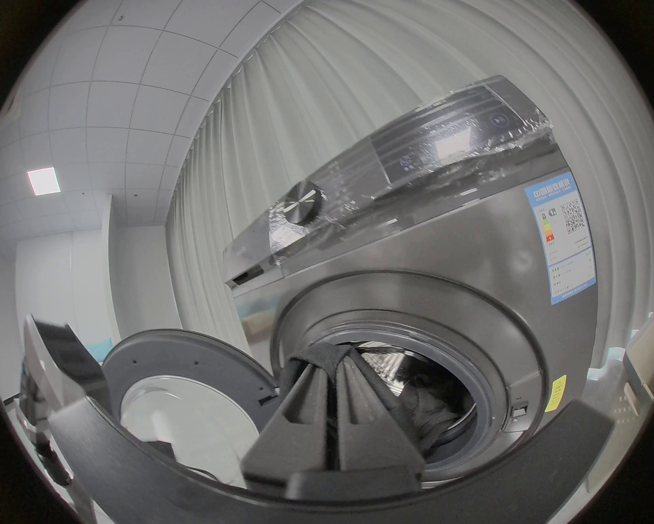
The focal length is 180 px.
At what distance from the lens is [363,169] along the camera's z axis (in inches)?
6.98

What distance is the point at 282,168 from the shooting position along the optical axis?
0.819 meters

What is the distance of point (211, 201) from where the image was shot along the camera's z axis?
1.295 m

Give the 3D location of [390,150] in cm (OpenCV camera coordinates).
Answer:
(6.6, -11.6, 15.9)

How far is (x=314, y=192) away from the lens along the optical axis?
0.202 metres

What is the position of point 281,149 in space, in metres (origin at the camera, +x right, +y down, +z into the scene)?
(-0.238, -0.586, 0.813)

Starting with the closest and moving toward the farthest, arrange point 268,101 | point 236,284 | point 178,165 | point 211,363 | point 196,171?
point 211,363 < point 236,284 < point 268,101 < point 196,171 < point 178,165

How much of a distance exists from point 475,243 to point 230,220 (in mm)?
1273

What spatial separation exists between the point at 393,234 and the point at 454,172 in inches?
3.27

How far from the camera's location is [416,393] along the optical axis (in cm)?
31.4

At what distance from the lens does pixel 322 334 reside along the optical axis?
0.244 meters

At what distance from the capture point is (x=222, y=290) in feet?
4.279

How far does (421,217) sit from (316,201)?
118 millimetres

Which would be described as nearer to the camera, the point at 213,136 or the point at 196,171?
the point at 213,136

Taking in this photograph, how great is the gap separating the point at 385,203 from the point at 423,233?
0.047 m

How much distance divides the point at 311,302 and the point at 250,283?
0.148m

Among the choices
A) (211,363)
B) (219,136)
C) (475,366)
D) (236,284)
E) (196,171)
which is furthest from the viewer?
(196,171)

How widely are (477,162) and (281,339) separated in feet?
1.213

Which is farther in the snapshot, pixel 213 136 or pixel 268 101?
pixel 213 136

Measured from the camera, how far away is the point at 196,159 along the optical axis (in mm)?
1589

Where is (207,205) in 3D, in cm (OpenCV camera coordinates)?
(-105.7, -50.2, 134.8)

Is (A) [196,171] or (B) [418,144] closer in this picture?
(B) [418,144]

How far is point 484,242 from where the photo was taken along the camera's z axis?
0.404 feet
